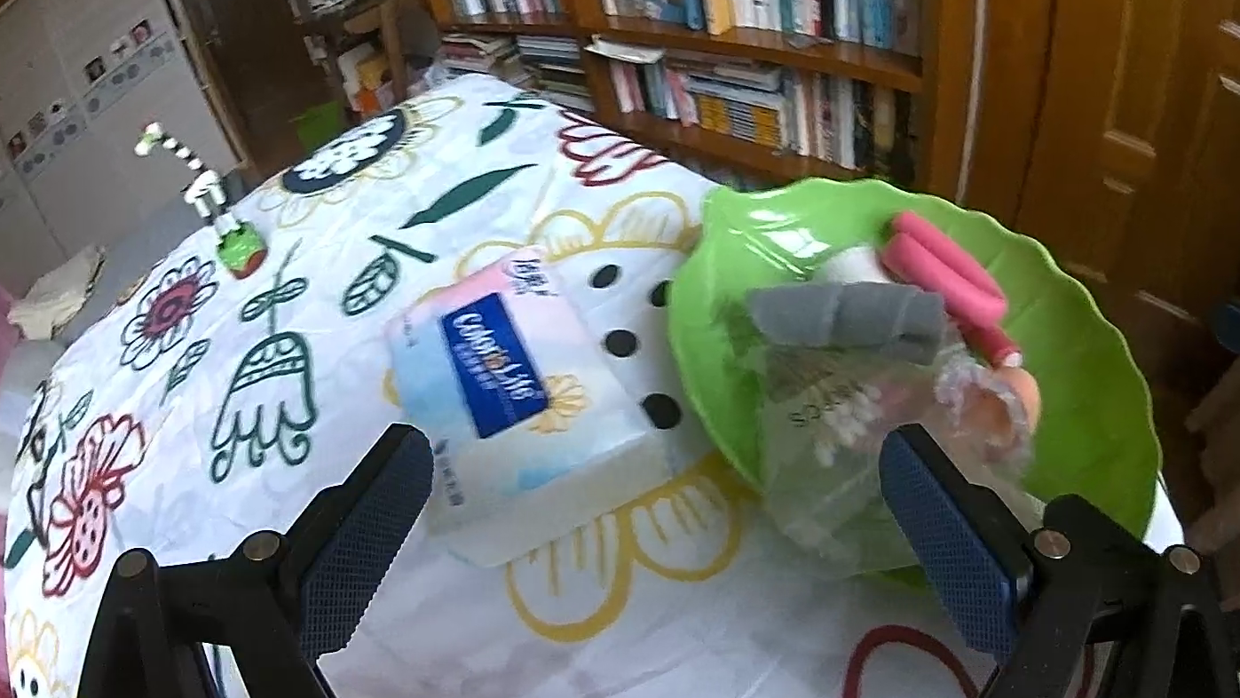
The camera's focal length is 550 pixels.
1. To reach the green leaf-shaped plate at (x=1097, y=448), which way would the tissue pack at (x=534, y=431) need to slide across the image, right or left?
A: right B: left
A
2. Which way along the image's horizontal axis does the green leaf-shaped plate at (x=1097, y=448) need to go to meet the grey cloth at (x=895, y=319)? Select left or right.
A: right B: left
B
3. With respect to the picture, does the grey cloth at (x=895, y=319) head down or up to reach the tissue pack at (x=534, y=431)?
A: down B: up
A
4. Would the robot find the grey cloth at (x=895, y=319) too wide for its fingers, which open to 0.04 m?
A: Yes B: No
B
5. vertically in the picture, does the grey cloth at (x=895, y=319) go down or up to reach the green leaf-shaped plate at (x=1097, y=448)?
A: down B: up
A
